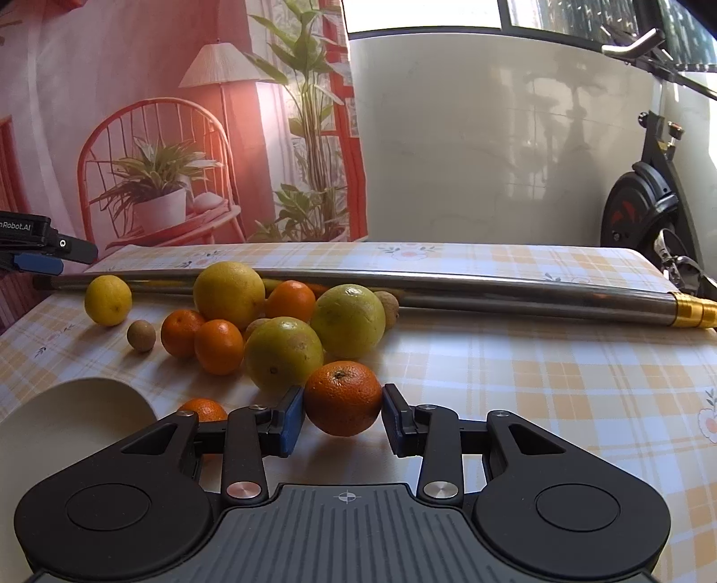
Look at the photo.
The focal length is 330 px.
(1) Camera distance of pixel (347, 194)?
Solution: 1097 millimetres.
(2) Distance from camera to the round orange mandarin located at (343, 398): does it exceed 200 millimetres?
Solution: Nope.
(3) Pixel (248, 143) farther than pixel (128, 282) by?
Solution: 446 millimetres.
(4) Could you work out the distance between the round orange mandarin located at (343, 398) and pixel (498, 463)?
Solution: 66 millimetres.
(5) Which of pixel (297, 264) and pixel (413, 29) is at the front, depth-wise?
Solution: Pixel (297, 264).
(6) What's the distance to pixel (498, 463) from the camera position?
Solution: 71 millimetres.
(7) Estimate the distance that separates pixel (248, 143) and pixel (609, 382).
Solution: 913 millimetres.
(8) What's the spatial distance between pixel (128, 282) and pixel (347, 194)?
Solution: 880 millimetres.
